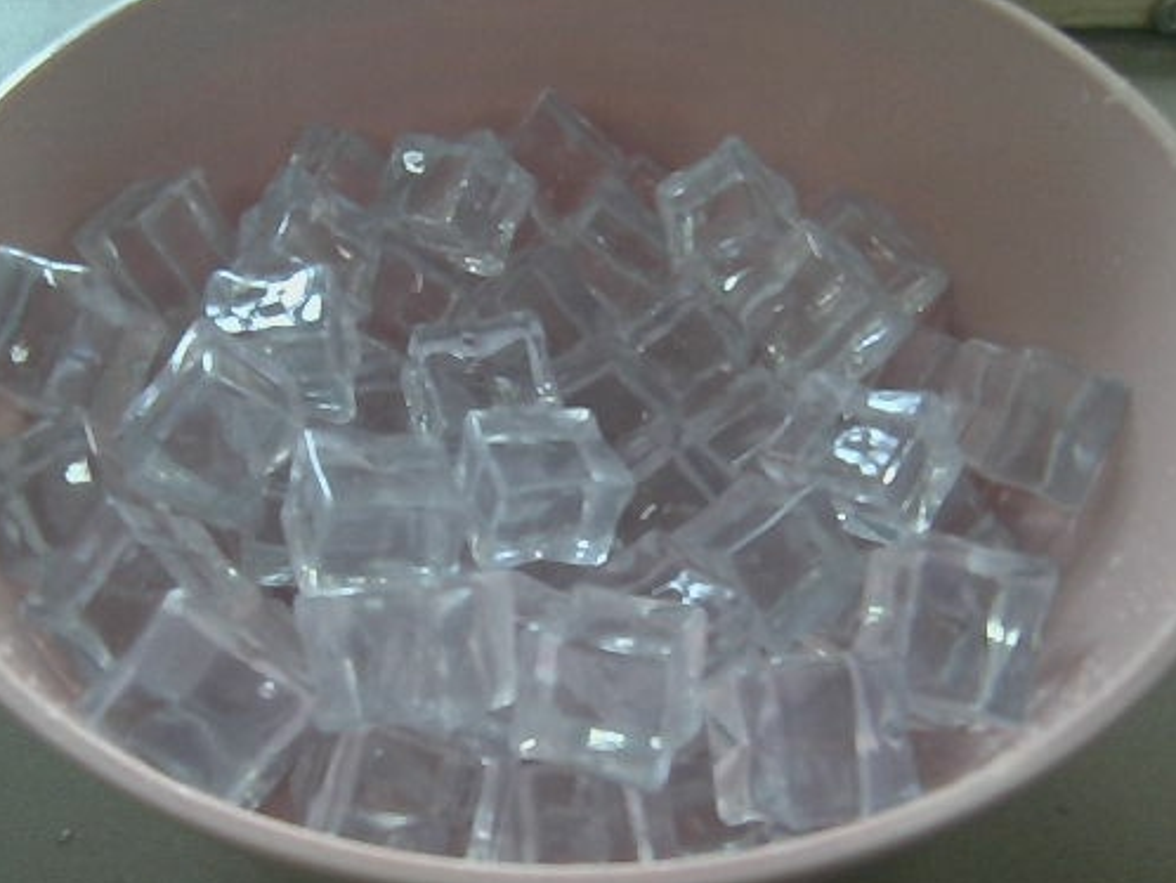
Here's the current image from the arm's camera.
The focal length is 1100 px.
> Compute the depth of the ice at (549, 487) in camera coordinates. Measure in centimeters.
18.3 centimeters
